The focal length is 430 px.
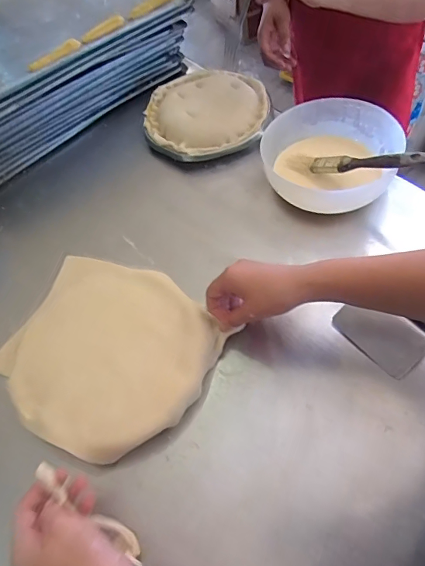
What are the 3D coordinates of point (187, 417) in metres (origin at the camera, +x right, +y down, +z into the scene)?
(-0.025, 0.141, 0.455)

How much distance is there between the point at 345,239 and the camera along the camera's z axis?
1.813 feet

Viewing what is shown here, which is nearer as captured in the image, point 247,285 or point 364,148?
point 247,285

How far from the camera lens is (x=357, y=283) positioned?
1.253ft

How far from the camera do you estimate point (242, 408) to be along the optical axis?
0.455 metres

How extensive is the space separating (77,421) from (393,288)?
328 mm

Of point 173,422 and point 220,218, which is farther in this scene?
point 220,218

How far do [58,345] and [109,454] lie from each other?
13.1cm

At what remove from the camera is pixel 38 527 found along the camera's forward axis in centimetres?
35.3

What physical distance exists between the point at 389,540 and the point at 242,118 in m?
0.577

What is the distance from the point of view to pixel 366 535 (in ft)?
1.267

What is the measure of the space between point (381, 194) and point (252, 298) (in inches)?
10.13

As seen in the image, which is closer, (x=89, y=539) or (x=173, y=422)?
(x=89, y=539)

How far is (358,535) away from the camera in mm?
388

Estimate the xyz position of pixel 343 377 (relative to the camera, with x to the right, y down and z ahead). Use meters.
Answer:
(0.142, 0.103, 0.462)

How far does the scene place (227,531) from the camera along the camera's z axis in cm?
40.6

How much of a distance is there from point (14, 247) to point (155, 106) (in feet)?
1.054

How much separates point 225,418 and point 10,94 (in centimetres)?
55.8

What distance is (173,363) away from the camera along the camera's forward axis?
0.461 metres

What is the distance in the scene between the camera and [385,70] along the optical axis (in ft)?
2.682

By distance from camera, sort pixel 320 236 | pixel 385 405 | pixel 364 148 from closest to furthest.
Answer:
pixel 385 405, pixel 320 236, pixel 364 148

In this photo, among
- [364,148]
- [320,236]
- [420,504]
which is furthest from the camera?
[364,148]

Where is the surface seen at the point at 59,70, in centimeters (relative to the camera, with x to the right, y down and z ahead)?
(-23.1, -32.4, 66.8)
